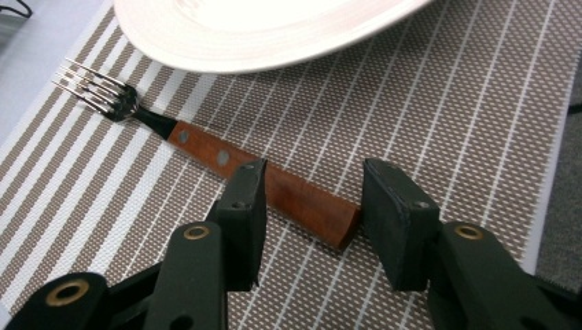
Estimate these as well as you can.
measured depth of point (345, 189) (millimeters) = 121
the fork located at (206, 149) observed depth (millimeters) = 142
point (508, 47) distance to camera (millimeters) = 121
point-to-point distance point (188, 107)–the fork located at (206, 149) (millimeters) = 37
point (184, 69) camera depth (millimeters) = 123
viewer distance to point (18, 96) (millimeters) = 232
